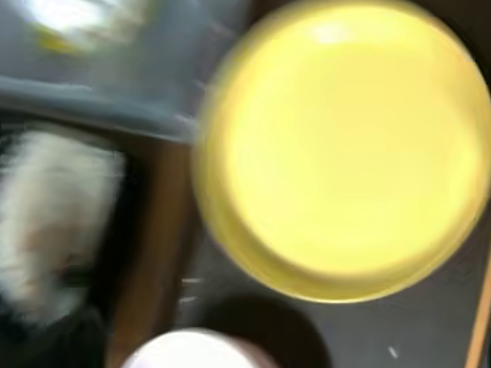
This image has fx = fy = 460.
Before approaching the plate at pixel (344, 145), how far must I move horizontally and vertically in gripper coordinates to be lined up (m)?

You'd move 0.033 m right and 0.030 m down.

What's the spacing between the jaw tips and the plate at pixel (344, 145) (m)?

The plate at pixel (344, 145) is 0.205 m away.

